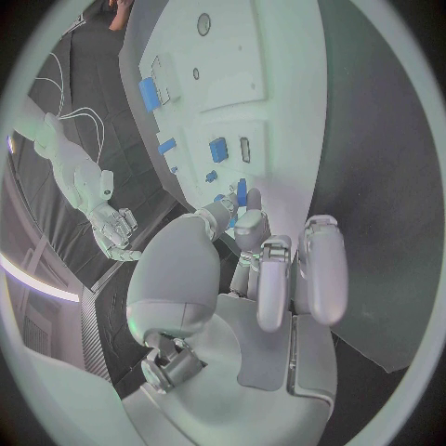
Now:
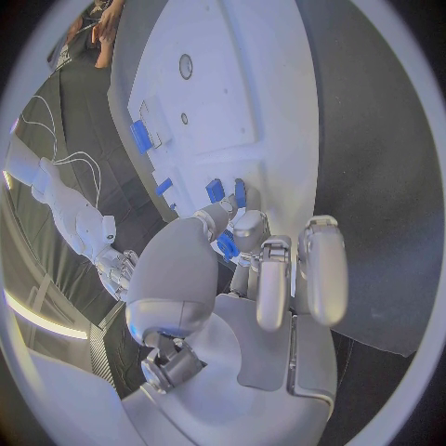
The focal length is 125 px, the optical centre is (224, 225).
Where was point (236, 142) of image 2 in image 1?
[245, 98]
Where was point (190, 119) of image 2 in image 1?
[202, 74]
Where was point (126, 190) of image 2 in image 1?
[129, 154]
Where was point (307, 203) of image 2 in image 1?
[311, 171]
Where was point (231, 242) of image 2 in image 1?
hidden
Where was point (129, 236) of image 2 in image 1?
[127, 201]
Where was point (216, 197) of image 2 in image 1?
[218, 155]
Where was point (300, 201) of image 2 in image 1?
[304, 167]
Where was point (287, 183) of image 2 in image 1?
[292, 146]
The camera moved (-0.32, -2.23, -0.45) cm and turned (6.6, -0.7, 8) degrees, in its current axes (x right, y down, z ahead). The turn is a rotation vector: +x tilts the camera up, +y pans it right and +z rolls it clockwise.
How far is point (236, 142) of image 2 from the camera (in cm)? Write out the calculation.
Same point in image 1: (245, 98)
Lens distortion: too large to triangulate
Estimated depth ≈ 10.7 cm
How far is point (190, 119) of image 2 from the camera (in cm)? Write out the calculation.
Same point in image 1: (202, 74)
Lens distortion: too large to triangulate
Estimated depth ≈ 12.4 cm
